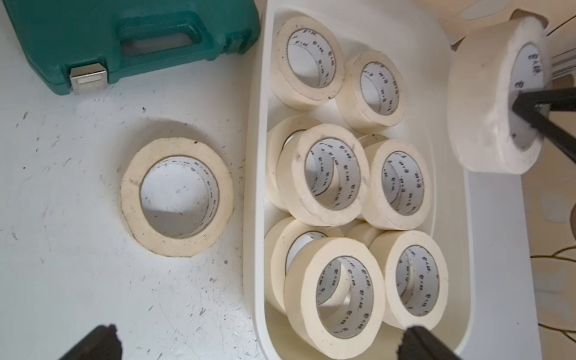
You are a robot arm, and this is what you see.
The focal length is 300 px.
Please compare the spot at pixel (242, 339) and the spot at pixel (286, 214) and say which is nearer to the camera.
The spot at pixel (242, 339).
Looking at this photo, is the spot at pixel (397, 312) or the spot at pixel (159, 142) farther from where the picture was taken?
The spot at pixel (397, 312).
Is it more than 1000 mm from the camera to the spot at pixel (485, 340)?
No.
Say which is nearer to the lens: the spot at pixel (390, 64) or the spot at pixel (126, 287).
The spot at pixel (126, 287).
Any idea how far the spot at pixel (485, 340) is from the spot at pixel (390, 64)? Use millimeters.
477 mm.
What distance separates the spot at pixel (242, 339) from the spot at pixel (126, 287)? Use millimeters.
140 mm.
